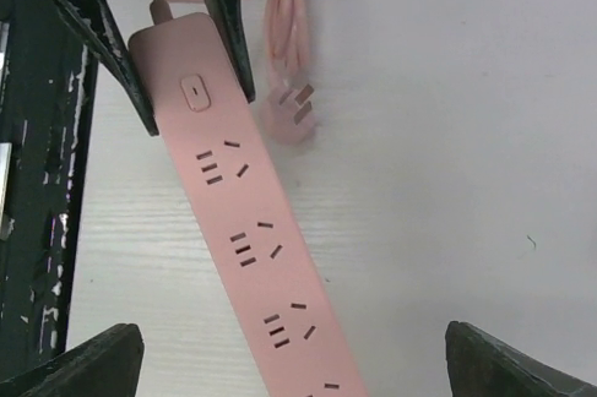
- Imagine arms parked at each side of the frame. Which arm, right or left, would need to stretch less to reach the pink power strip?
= left
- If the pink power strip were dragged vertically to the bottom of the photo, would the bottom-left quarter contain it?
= yes
